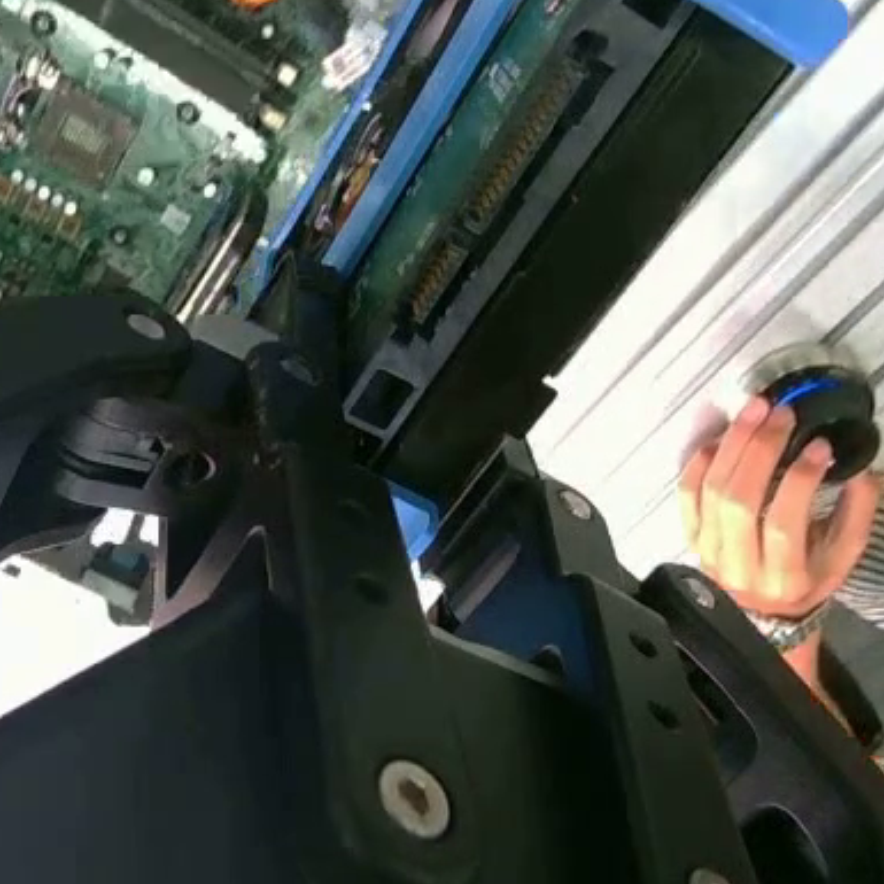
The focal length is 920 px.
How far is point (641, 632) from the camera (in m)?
0.095
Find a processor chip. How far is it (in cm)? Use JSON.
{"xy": [86, 136], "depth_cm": 43.9}
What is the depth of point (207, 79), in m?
0.414
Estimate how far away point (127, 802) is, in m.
0.062
